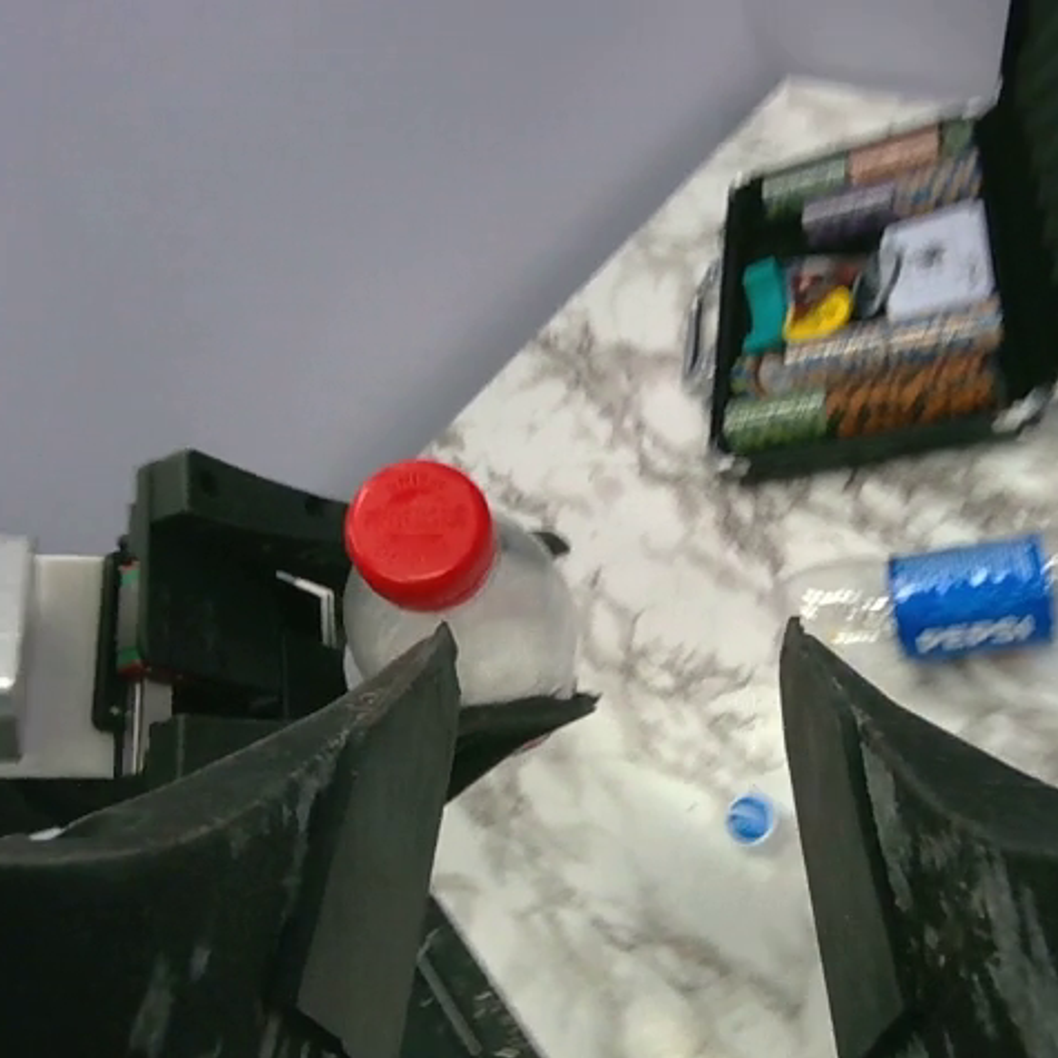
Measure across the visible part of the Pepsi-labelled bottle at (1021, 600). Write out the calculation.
Physical size ≈ 5.4 cm
Opposite edges: (1013, 540), (1028, 646)
Size in pixels = sqrt((1028 - 1013)^2 + (646 - 540)^2) = 107 px
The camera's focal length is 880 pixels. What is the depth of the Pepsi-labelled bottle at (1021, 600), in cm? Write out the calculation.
Depth = focal length * physical size / size in pixels = 880 * 5.4 / 107 = 44.4 cm
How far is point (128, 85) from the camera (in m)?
0.550
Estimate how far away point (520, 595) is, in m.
0.246
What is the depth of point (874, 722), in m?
0.101
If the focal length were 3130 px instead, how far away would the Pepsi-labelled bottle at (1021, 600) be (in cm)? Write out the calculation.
Depth = focal length * physical size / size in pixels = 3130 * 5.4 / 107 = 158.0 cm
